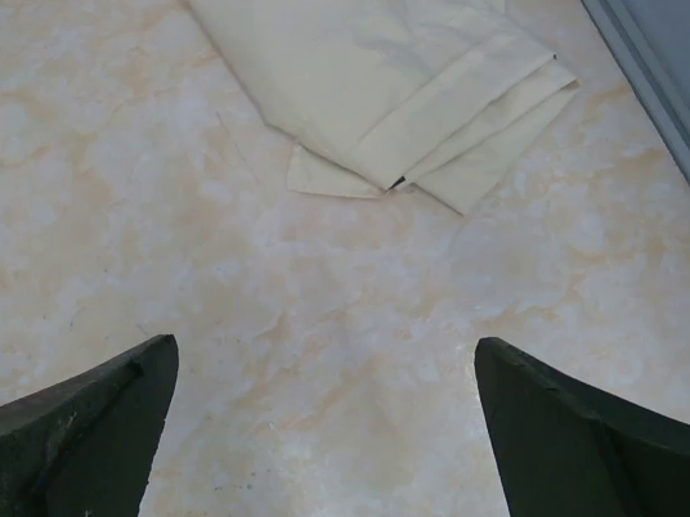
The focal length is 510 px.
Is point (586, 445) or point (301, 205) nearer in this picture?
point (586, 445)

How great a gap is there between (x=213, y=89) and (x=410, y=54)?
14.7cm

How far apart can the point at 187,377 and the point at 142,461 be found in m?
0.21

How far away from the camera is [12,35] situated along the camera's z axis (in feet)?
1.31

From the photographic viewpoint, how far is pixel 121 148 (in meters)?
0.37

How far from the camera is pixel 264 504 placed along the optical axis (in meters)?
0.30

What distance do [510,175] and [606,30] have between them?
13.8cm

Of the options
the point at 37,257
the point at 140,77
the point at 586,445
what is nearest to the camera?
the point at 586,445

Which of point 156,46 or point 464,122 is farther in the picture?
point 156,46

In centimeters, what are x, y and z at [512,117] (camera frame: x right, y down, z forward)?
(10.4, -8.8, 31.8)

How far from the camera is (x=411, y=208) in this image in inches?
13.50

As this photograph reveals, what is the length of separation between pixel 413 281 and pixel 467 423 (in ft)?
0.31

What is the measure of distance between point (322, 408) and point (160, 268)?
5.77 inches

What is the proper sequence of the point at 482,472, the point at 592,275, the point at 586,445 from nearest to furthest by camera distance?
the point at 586,445 → the point at 482,472 → the point at 592,275

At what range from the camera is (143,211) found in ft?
1.17

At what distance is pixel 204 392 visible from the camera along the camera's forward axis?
324mm

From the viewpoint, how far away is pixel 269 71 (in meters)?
0.34

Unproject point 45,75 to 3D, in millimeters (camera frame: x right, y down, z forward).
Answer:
(-232, -142, 389)

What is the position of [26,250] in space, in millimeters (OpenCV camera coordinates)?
(-229, -6, 356)

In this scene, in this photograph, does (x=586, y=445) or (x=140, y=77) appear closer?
(x=586, y=445)

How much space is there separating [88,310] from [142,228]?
0.222 feet

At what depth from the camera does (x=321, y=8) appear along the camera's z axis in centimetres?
33.1

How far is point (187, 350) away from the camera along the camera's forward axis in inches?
13.04
